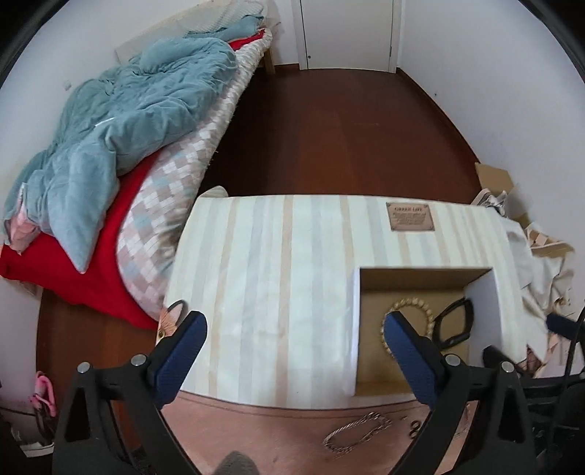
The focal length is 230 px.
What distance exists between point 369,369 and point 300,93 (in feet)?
5.559

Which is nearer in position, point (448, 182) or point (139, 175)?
point (139, 175)

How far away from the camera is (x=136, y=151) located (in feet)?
1.062

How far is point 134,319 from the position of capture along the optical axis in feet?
1.297

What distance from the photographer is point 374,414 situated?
0.195 m

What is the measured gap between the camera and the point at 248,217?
0.331m

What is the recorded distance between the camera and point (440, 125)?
1.103m

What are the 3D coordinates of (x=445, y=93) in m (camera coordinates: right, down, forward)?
(0.994, -1.017, 0.954)

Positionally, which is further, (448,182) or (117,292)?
(448,182)

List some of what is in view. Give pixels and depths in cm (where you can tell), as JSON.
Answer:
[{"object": "watch", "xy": [455, 323], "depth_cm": 22.7}, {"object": "blue quilt", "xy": [120, 110]}, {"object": "striped cloth", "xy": [274, 274], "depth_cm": 28.8}, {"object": "bracelet", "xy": [413, 303]}, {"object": "gold chain", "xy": [357, 433]}]

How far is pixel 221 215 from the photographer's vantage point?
341 millimetres

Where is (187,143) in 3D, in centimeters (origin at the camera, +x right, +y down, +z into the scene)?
(-25.2, -24.6, 44.2)

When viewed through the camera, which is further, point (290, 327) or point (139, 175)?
point (139, 175)

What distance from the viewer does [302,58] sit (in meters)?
1.514

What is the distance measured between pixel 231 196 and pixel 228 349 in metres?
0.795

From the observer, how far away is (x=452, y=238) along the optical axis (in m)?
0.282

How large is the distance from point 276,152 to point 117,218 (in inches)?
34.63

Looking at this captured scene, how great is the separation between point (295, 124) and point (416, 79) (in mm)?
1224
